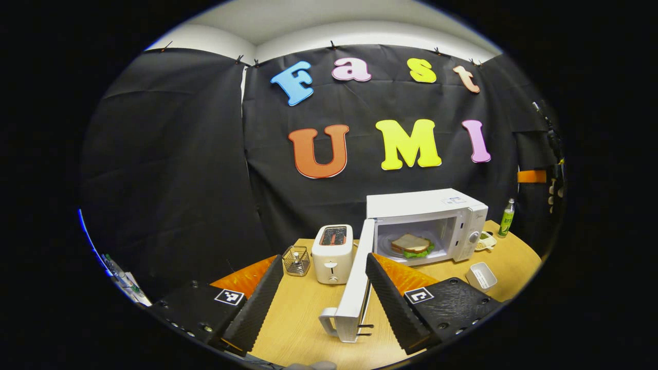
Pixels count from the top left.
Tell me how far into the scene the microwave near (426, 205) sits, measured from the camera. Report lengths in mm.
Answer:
roughly 451 mm
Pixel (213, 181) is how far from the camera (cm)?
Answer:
roughly 62.7 cm
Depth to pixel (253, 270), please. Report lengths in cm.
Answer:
roughly 10.4 cm
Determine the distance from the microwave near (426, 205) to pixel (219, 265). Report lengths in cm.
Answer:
roughly 95.4 cm
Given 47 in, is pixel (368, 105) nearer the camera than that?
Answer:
yes
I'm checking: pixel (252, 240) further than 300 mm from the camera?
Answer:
yes
